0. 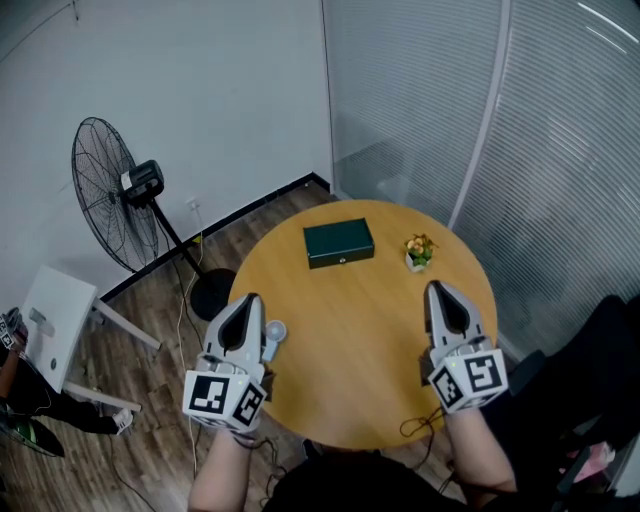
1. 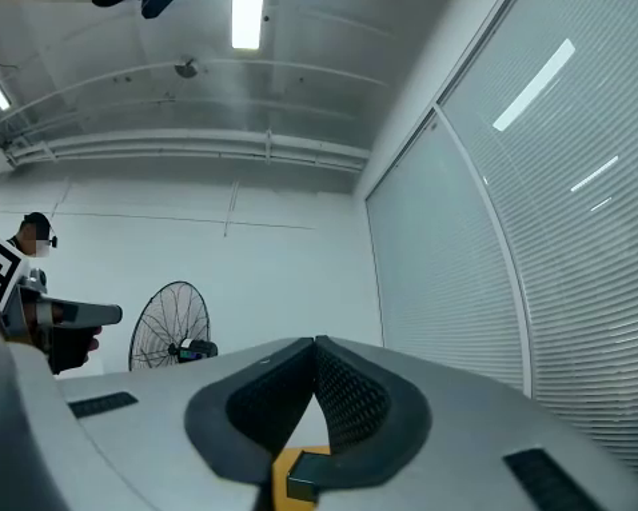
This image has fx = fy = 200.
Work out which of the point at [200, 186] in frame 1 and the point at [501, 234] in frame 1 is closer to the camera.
point at [501, 234] in frame 1
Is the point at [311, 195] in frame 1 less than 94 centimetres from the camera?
No
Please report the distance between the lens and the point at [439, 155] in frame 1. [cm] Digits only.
104
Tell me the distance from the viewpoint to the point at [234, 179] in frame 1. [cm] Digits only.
220
